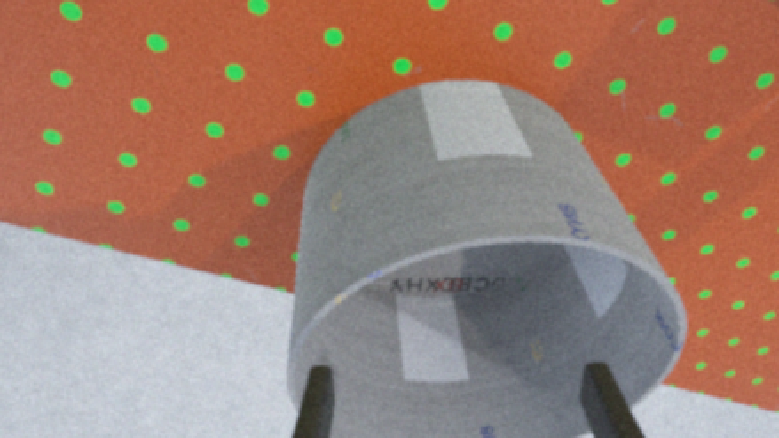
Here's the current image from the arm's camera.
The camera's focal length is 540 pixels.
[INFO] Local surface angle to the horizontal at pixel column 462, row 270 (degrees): 0
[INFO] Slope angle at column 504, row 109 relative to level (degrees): 89
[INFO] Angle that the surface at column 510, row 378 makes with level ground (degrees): 89
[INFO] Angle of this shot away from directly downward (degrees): 43
